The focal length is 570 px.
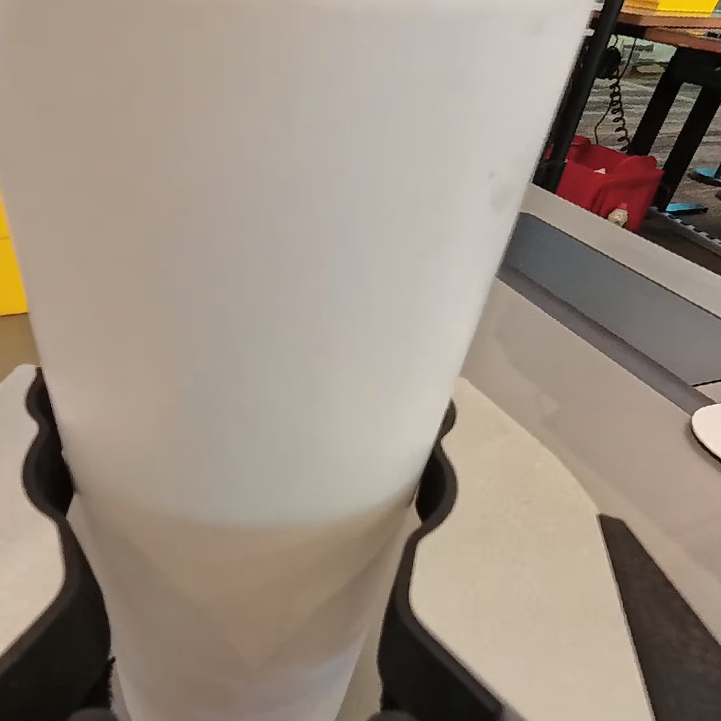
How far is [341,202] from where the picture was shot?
57 mm

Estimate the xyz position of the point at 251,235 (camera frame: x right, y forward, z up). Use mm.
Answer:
(-11, 57, 12)

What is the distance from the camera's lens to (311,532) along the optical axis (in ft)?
0.28

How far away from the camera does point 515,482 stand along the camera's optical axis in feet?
0.32

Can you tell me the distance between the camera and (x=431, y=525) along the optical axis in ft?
0.29

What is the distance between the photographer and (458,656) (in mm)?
66

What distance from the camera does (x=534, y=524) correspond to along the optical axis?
90 millimetres

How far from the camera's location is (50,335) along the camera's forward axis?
71 mm

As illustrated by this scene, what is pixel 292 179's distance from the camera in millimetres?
55

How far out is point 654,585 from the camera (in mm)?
82
